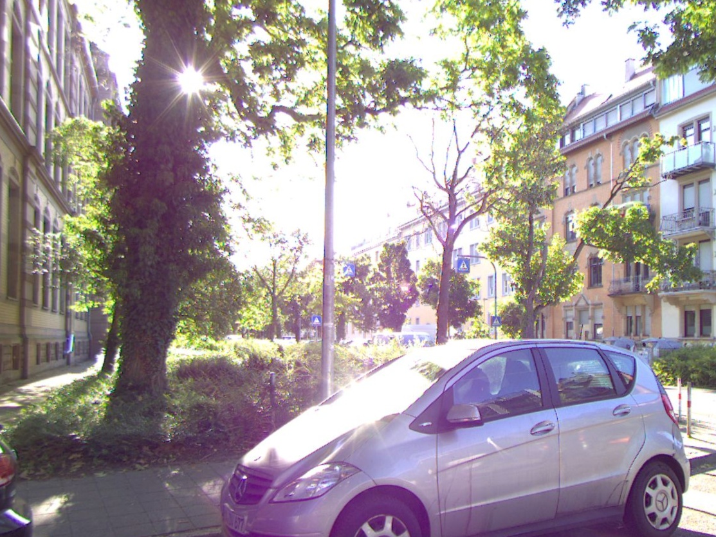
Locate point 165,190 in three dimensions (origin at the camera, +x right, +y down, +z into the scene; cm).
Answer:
(-287, -111, 979)

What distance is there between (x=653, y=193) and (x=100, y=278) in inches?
1401

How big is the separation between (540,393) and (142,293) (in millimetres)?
7078

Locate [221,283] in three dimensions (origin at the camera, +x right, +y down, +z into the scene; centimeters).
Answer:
(-431, 51, 2056)

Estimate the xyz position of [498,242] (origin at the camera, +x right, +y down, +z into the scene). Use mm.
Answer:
(7123, -1257, 31854)

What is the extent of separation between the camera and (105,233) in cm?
1067

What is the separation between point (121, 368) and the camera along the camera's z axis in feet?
32.2

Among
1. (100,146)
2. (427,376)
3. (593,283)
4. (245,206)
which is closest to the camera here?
(427,376)

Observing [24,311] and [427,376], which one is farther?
[24,311]

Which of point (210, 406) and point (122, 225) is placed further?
point (122, 225)

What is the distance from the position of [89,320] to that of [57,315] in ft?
39.3

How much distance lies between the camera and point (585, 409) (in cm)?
460

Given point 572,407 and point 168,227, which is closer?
point 572,407

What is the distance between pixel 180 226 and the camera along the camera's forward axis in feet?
33.4

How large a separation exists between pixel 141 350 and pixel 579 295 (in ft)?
128

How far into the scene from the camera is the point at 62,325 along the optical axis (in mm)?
28289

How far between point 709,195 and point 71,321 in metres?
33.8

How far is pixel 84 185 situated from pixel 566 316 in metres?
38.6

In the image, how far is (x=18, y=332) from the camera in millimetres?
18669

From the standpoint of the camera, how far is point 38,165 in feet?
71.4

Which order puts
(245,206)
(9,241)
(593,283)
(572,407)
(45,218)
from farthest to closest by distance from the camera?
(593,283)
(45,218)
(245,206)
(9,241)
(572,407)

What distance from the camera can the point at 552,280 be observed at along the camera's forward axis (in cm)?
3312

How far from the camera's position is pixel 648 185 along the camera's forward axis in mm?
38140
